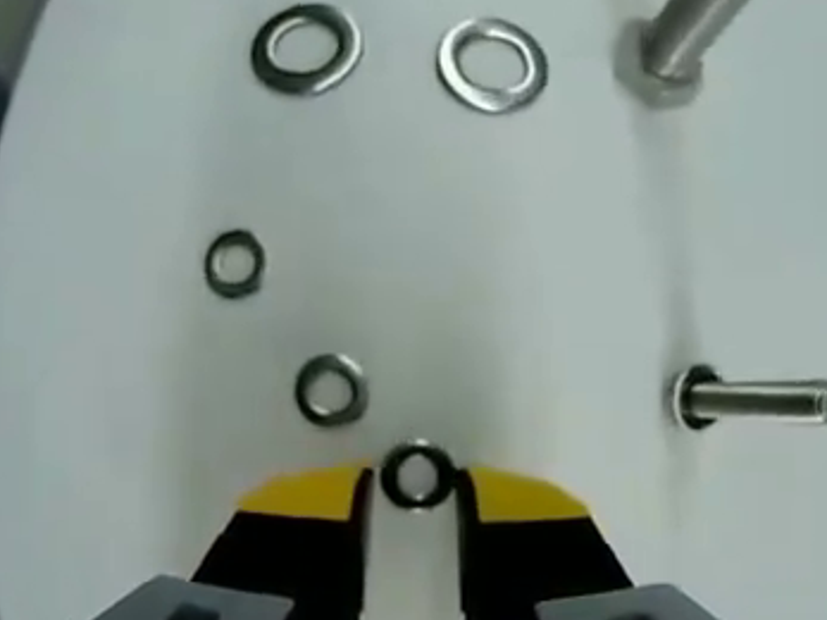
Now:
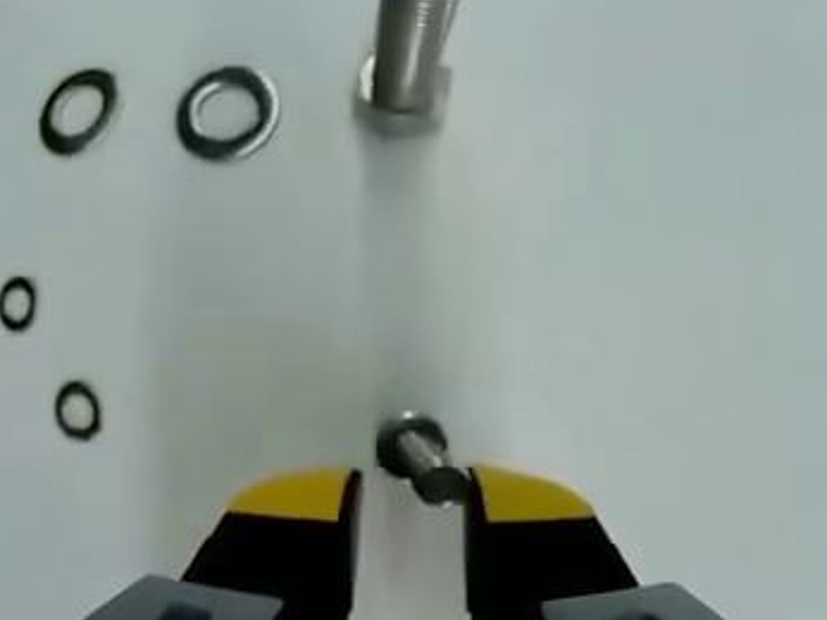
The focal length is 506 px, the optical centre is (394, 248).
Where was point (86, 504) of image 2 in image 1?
hidden
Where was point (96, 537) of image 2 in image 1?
hidden
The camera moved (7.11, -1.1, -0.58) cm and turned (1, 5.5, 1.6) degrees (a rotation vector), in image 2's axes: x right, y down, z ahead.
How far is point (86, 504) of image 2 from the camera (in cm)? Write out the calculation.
Same point in image 1: hidden, so can't triangulate
Depth by eye ≈ 12.4 cm
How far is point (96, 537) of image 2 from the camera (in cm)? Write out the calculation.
Same point in image 1: hidden, so can't triangulate
Depth by eye ≈ 12.1 cm
